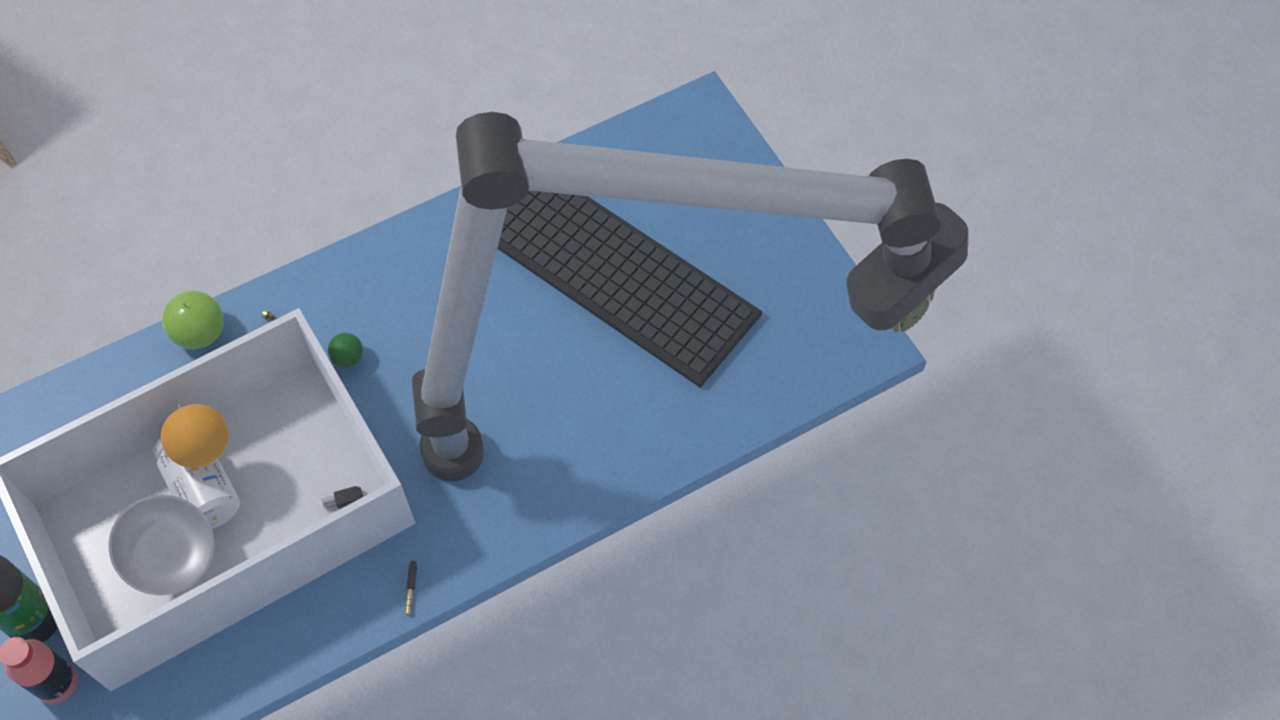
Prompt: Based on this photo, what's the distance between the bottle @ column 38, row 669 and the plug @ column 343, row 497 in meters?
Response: 0.37 m

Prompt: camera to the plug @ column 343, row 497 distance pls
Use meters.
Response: 1.71 m

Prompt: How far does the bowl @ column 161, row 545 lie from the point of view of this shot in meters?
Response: 1.64 m

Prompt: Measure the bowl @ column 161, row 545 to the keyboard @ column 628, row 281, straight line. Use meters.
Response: 0.64 m

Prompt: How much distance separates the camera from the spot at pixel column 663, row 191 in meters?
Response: 1.26 m

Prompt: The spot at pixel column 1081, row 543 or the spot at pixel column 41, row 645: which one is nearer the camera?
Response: the spot at pixel column 41, row 645

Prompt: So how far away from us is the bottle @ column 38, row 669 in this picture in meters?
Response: 1.53 m

